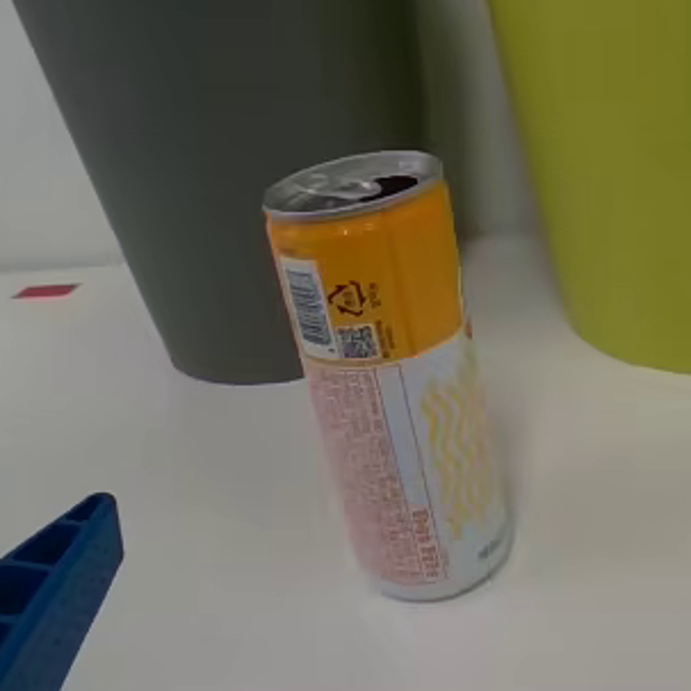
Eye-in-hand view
### From this vantage point, how far off is the gray bin?
0.358 m

### From this vantage point, how far off is the can?
0.236 m

### Would the can go between two walls 0.1 m apart? Answer yes or no.
Yes

